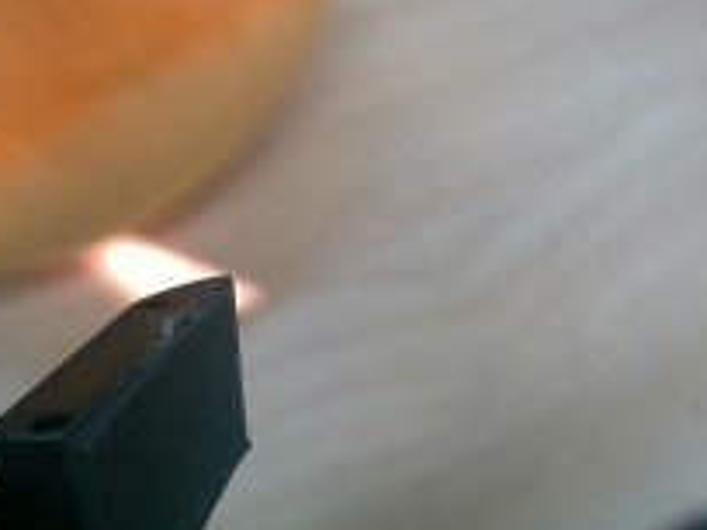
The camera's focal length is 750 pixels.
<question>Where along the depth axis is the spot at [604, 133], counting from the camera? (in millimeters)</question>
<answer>192</answer>
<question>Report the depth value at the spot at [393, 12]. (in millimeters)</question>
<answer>213</answer>
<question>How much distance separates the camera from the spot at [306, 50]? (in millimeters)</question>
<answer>209</answer>
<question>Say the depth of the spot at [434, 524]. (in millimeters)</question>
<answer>157</answer>
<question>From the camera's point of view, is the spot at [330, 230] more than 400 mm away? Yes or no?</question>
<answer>No</answer>
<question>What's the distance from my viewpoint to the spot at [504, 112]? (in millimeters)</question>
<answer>197</answer>
